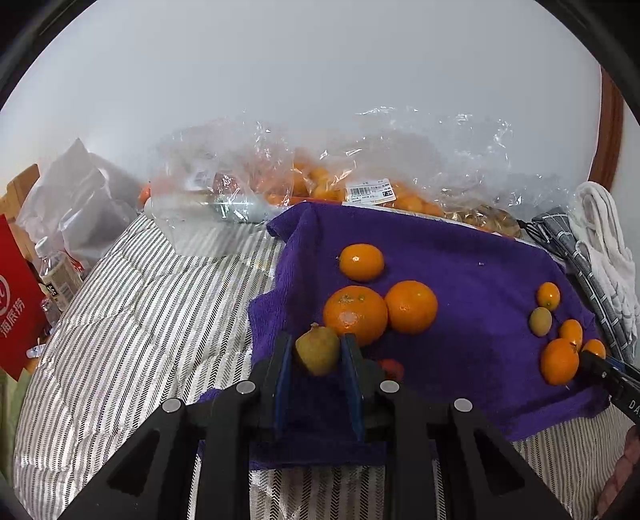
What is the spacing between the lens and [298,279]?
159mm

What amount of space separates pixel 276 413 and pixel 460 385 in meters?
0.13

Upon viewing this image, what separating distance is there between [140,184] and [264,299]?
0.43 m

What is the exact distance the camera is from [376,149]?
0.933 ft

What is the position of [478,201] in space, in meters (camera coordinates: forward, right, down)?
(0.280, 0.230, -0.108)

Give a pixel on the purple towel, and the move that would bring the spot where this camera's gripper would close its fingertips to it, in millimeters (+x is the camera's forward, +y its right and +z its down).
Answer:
[460,256], offset (105, 158, -57)

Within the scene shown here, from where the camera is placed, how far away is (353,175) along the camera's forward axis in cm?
28.4

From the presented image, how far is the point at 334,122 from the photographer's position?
298 mm

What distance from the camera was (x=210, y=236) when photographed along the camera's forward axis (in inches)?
9.59

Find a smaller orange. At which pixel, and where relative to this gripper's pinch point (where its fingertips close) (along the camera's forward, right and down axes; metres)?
(361, 262), offset (0.056, 0.035, -0.046)

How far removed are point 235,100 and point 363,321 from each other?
0.35 metres

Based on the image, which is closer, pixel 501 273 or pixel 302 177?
pixel 501 273

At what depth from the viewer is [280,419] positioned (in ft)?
0.23

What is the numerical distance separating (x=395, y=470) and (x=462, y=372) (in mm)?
131

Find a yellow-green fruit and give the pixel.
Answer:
[317,350]

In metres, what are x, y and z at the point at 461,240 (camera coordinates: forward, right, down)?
(0.232, 0.158, -0.040)

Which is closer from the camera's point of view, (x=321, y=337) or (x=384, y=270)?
(x=321, y=337)

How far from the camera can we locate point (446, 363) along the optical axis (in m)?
0.15

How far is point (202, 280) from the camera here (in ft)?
0.65

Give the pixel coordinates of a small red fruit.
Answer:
[392,368]

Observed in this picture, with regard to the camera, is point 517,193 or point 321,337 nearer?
point 321,337
